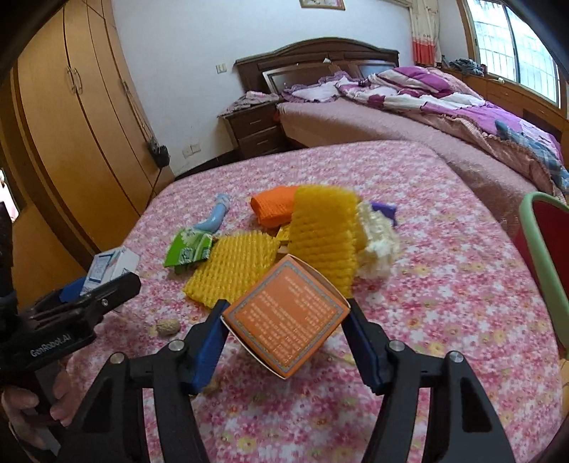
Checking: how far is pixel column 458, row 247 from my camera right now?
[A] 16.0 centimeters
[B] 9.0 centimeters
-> [A] 16.0 centimeters
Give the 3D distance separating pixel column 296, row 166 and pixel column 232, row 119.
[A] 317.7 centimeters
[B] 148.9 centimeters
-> [B] 148.9 centimeters
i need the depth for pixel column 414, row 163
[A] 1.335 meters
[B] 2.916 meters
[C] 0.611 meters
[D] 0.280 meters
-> [D] 0.280 meters
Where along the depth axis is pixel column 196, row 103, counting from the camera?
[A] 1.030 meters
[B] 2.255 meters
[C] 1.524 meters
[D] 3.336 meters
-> [C] 1.524 meters
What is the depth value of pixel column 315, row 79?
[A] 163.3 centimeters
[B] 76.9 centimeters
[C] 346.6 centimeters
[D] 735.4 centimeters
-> [A] 163.3 centimeters
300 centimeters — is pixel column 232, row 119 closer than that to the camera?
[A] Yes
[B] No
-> [A] Yes
